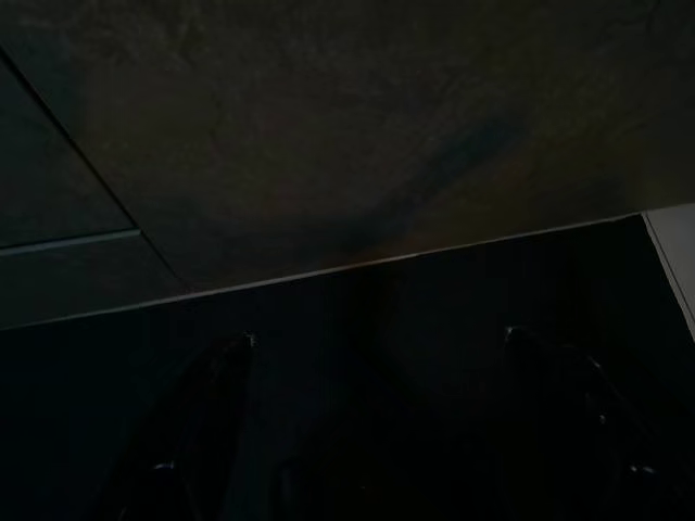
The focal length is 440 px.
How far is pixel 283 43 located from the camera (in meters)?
0.218

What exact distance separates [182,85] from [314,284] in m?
0.502

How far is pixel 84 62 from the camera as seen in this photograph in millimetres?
203

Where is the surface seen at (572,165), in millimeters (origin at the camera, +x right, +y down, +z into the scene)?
(237, -100, 464)

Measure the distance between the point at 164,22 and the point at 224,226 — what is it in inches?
9.46

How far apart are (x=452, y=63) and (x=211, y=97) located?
0.467ft

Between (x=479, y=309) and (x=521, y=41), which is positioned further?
(x=479, y=309)

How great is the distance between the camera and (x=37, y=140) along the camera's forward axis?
24.6cm

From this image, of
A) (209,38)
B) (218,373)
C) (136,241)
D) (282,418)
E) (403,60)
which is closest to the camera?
(218,373)

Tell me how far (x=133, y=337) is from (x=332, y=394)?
0.309m

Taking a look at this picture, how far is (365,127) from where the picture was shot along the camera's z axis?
30.6 centimetres

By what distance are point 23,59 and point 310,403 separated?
566 mm

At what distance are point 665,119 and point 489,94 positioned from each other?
22.1 centimetres

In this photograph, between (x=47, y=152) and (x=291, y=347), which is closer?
(x=47, y=152)

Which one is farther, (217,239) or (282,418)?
(282,418)

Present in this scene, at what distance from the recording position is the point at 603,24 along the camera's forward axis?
25.6 cm

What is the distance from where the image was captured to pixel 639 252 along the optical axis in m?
0.843

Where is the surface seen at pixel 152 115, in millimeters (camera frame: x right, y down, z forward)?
(-112, -82, 247)

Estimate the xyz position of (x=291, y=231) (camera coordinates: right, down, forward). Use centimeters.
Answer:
(-6.4, -3.0, 47.2)

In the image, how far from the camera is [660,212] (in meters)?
0.842

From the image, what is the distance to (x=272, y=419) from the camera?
644mm

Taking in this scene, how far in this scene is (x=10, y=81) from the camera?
205 millimetres

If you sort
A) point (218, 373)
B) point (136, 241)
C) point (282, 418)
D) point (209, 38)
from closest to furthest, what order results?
point (218, 373) → point (209, 38) → point (136, 241) → point (282, 418)
